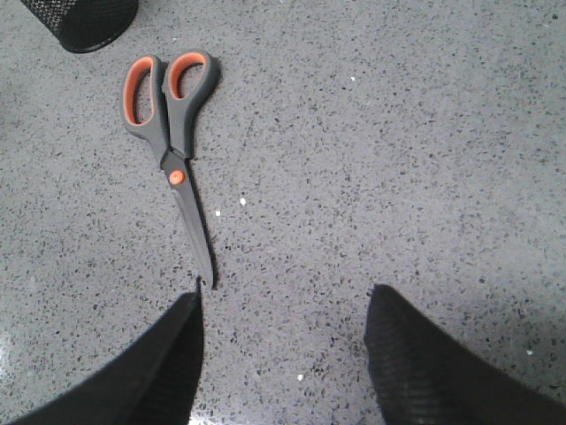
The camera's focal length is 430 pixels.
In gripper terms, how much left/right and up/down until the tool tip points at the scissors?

left 0.082 metres, then up 0.012 metres

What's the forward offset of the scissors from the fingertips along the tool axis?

roughly 0.212 metres

